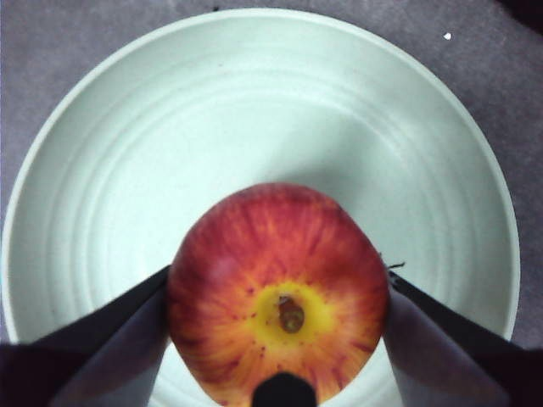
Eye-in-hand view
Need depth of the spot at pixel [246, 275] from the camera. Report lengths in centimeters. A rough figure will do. 9 cm.
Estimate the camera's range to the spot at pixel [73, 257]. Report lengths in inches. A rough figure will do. 6 in.
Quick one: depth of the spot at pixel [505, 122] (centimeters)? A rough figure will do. 18 cm.
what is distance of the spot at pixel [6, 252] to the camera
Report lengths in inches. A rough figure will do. 6 in.
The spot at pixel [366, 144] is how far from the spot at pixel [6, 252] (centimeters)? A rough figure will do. 15 cm.
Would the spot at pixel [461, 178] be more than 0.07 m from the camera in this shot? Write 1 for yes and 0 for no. 1
